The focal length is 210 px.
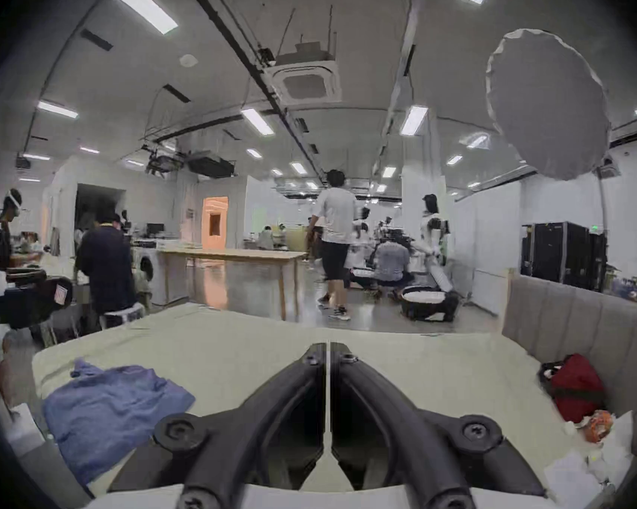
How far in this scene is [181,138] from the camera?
581.6cm

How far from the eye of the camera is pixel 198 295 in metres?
3.02

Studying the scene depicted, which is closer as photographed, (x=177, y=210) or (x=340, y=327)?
(x=340, y=327)

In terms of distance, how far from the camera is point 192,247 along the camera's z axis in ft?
7.86

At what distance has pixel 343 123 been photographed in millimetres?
6181

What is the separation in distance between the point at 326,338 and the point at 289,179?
8021 millimetres

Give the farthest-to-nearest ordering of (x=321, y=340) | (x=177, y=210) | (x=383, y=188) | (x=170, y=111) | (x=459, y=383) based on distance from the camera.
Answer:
(x=383, y=188) → (x=177, y=210) → (x=170, y=111) → (x=321, y=340) → (x=459, y=383)

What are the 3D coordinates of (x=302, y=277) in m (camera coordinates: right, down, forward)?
(-0.390, 0.533, 4.978)

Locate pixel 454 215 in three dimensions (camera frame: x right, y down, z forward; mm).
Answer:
(2542, -750, 3416)

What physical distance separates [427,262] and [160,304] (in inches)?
134.66

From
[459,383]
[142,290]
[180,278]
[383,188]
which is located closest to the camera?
[459,383]

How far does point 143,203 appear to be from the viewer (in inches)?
214.09

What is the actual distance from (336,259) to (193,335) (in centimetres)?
188.4

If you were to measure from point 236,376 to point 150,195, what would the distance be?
25.977ft

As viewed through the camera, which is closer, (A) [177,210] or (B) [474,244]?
(B) [474,244]

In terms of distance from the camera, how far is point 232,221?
275.61 inches

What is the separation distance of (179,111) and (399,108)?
689.4 centimetres

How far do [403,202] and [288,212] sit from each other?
14.594 ft

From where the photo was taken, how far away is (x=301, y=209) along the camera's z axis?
8.17m

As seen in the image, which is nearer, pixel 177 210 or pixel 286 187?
pixel 177 210

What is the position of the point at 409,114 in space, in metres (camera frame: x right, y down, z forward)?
(1.694, -2.685, 3.239)

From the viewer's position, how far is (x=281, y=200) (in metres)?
8.24

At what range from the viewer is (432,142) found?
5.08m
